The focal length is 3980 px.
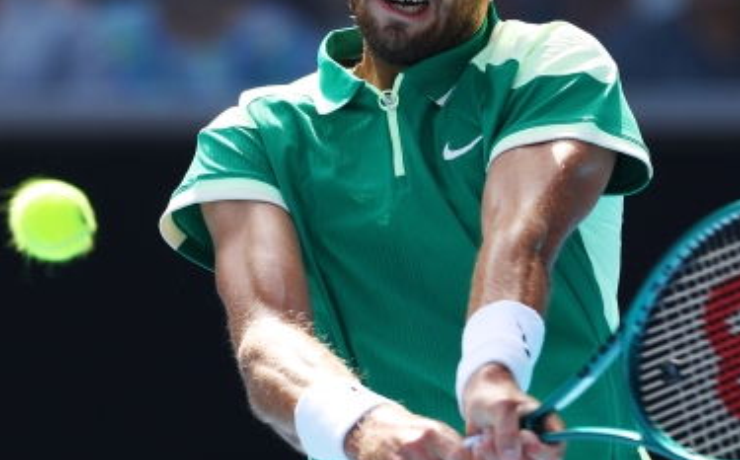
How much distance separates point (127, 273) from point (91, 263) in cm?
12

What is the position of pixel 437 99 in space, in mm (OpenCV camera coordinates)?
(124, -240, 7329)

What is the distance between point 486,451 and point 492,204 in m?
0.85

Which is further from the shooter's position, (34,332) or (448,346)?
(34,332)

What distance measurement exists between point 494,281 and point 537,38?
995 millimetres

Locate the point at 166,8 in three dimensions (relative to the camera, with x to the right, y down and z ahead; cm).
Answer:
(-70, -76, 1368)

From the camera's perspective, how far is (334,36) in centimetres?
788

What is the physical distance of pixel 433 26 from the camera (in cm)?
731

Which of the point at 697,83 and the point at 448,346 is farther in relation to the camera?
the point at 697,83

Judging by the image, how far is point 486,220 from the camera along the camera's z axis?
6.87 metres

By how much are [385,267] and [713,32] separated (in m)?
6.51

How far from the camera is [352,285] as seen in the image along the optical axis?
24.2 feet

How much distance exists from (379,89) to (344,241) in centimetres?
32

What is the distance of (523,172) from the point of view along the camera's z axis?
6884 mm

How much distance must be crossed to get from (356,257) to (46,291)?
598 centimetres

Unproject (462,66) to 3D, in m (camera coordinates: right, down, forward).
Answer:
(0.17, -0.30, 7.39)

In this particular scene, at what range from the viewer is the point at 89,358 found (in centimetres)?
1318

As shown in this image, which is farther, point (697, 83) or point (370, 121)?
point (697, 83)

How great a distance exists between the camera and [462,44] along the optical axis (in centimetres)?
741

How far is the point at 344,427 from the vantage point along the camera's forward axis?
6.40 m

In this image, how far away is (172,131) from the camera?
13.0 meters
